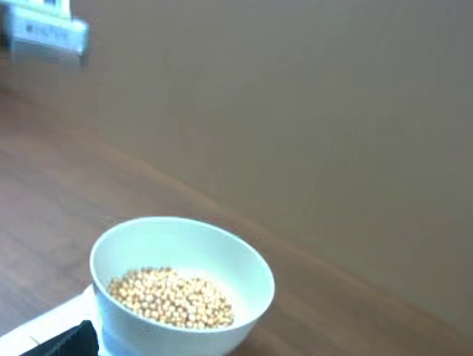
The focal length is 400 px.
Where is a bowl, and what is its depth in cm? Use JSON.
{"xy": [180, 287], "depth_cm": 40.3}
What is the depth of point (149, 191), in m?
0.693
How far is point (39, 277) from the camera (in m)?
0.434
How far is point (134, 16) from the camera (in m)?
0.720
